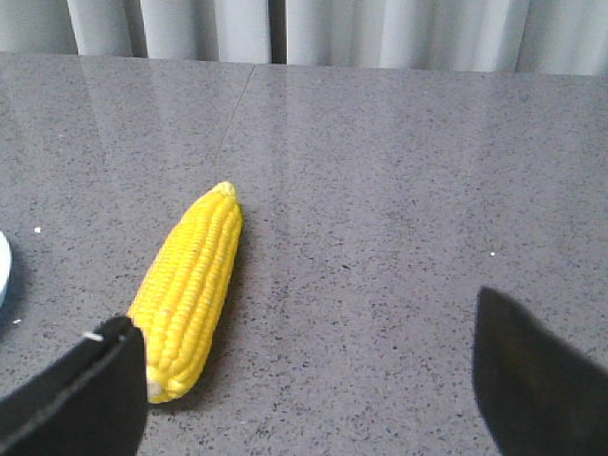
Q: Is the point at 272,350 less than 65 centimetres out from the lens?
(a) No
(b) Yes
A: (b) Yes
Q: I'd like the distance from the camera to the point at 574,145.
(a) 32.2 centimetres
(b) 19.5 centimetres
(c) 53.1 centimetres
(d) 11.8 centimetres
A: (c) 53.1 centimetres
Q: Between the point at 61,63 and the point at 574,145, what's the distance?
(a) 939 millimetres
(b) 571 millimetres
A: (b) 571 millimetres
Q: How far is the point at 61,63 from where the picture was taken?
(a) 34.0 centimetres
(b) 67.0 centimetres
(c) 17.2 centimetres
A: (b) 67.0 centimetres
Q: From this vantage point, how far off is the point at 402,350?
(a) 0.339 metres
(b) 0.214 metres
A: (a) 0.339 metres
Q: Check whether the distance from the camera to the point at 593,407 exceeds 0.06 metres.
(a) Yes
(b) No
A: (a) Yes
